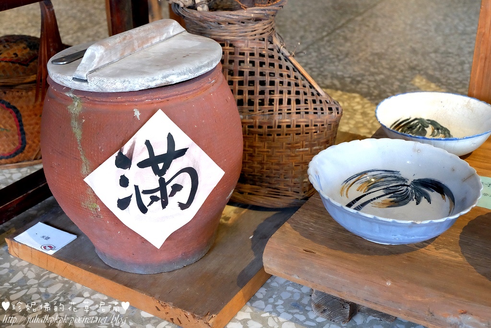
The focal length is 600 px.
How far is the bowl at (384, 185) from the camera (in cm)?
91.5
